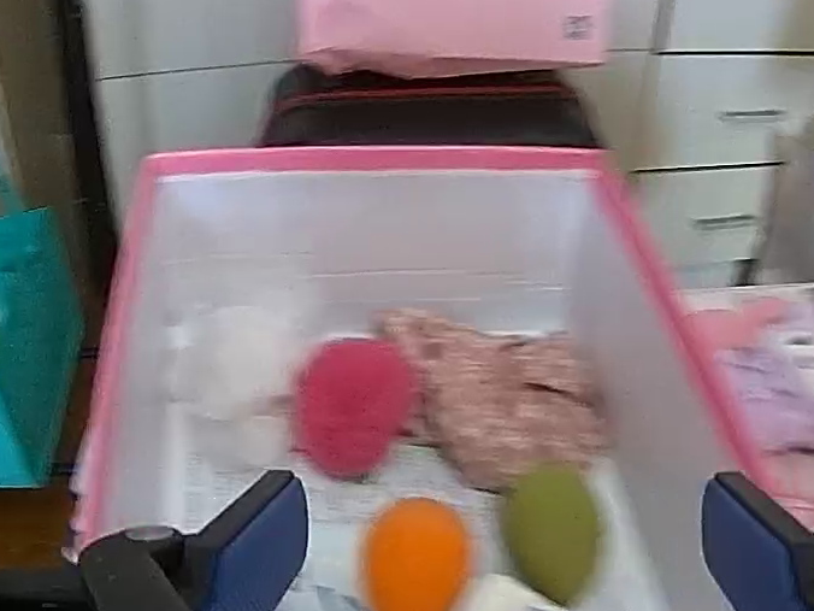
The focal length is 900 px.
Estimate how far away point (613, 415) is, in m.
0.396
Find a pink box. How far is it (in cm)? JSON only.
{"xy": [364, 163], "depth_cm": 38.9}
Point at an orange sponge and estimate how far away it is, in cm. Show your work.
Location: (417, 581)
Endpoints: (358, 571), (475, 571)
Size in the image = 475 − 358 = 117 px
Physical size ≈ 4.1 cm
Distance = focal length × physical size ÷ size in the image = 900 × 4.1 ÷ 117 = 31.5 cm
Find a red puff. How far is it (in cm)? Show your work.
Location: (354, 401)
Endpoints: (304, 458), (398, 346)
Size in the image = √((398 − 304)² + (458 − 346)²) = 146 px
Physical size ≈ 6.2 cm
Distance = focal length × physical size ÷ size in the image = 900 × 6.2 ÷ 146 = 38.2 cm
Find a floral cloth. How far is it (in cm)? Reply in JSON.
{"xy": [509, 392], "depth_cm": 37.7}
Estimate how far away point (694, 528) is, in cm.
31.7
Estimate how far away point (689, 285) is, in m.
1.454
